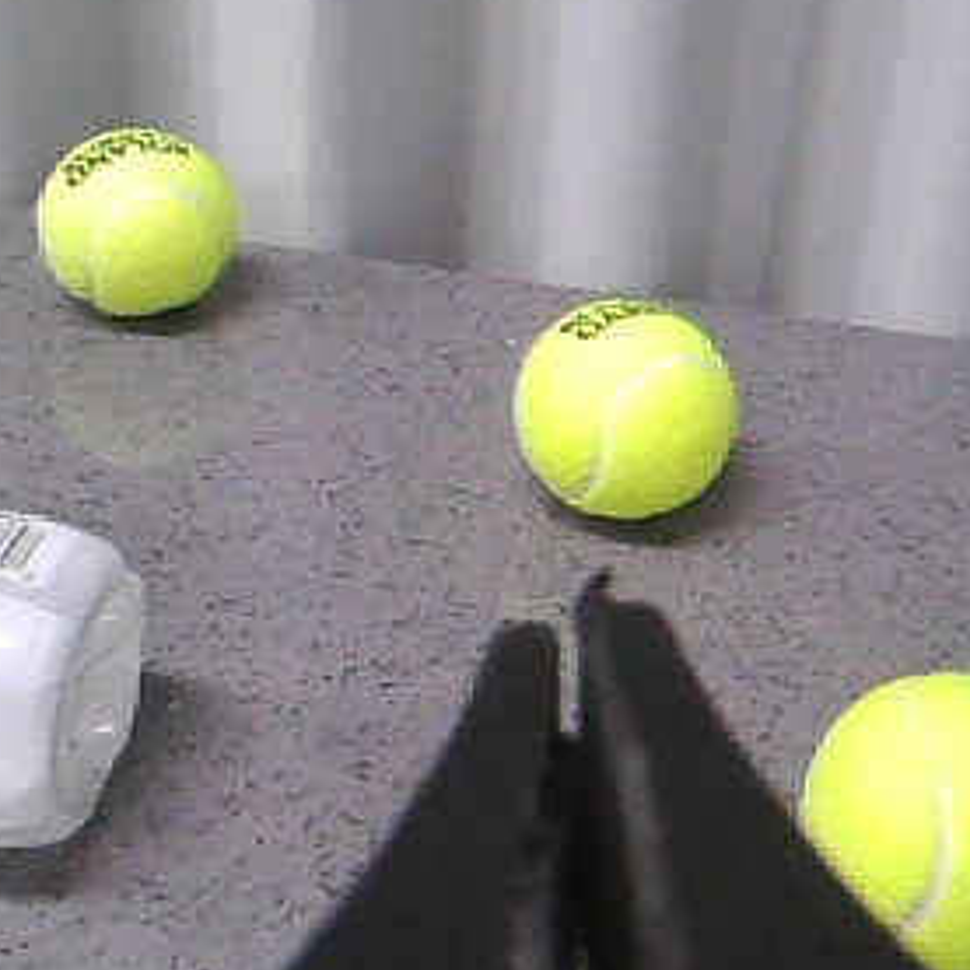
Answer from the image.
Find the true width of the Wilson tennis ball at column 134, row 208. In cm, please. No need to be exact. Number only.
7

